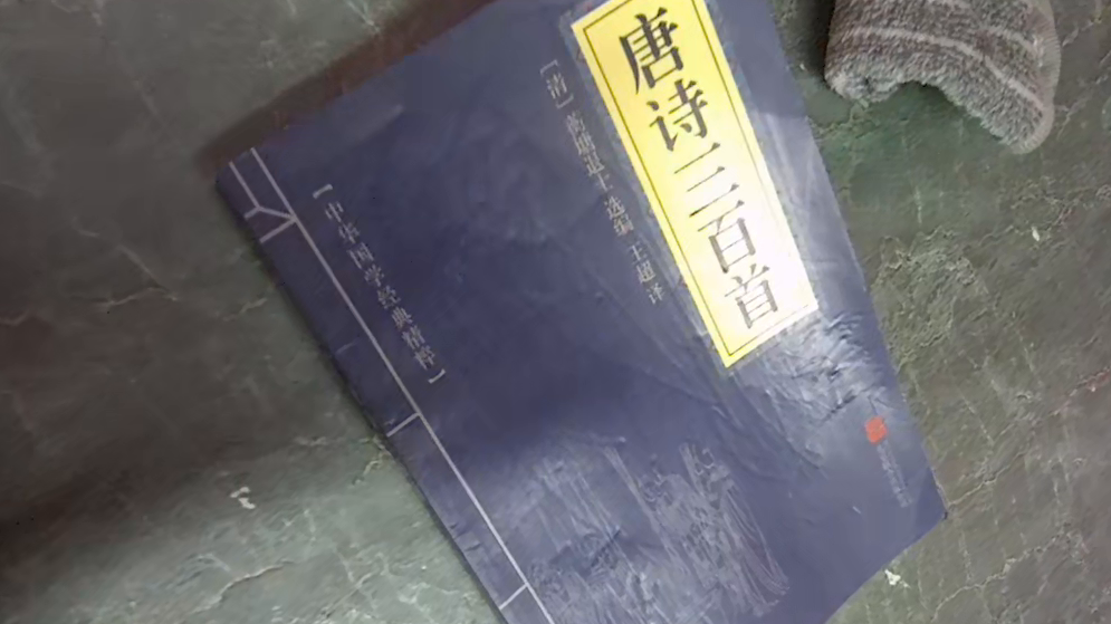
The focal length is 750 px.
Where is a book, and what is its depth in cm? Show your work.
Position in the image: (551, 229)
Endpoints: (463, 22), (833, 613)
Apparent size = √((833 − 463)² + (613 − 22)²) = 697 px
Actual size ≈ 18.3 cm
Distance = focal length × actual size ÷ apparent size = 750 × 18.3 ÷ 697 = 19.7 cm
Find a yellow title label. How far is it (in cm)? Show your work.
Position in the image: (648, 38)
Endpoints: (641, 184), (756, 141)
Apparent size = √((756 − 641)² + (184 − 141)²) = 123 px
Actual size ≈ 3.3 cm
Distance = focal length × actual size ÷ apparent size = 750 × 3.3 ÷ 123 = 20.1 cm
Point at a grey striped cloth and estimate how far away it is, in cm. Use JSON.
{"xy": [945, 10], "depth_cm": 22.1}
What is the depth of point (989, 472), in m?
0.275
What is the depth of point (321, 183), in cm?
17.1
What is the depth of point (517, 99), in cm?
18.4
